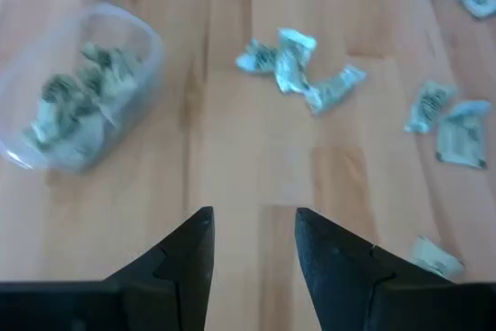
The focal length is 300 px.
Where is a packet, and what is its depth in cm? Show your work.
Position in the image: (461, 132)
Opposite edges: (438, 131), (484, 134)
Apparent size = √((484 - 438)² + (134 - 131)²) = 46 px
Real size ≈ 3.6 cm
Depth = focal length · real size / apparent size = 300 · 3.6 / 46 = 23.5 cm
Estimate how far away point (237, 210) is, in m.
0.23
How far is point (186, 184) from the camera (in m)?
0.24
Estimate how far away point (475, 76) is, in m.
0.26
